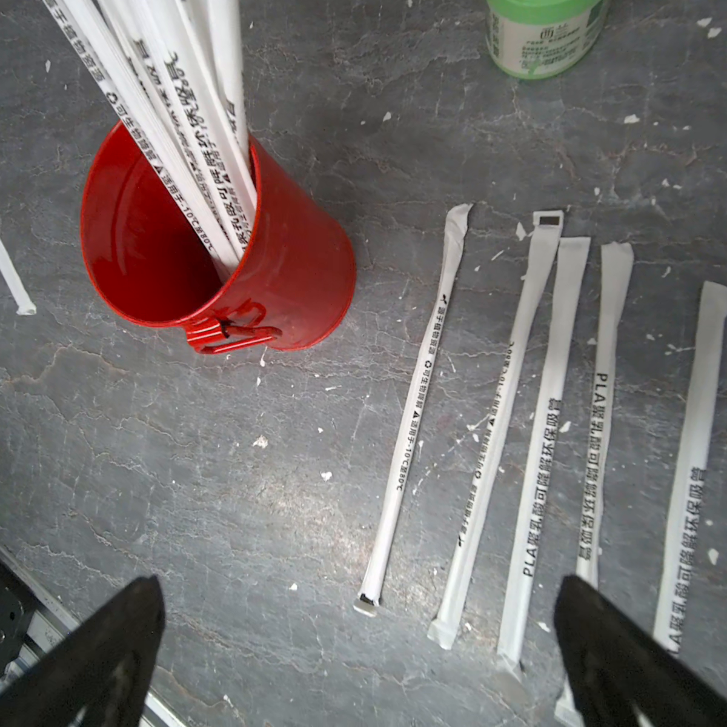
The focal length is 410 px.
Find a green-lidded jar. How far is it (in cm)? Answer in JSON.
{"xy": [541, 34], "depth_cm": 20.1}
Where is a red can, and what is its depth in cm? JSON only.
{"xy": [283, 301], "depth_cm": 19.4}
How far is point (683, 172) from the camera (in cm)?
21.0
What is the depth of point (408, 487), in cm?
24.7
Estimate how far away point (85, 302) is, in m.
0.34
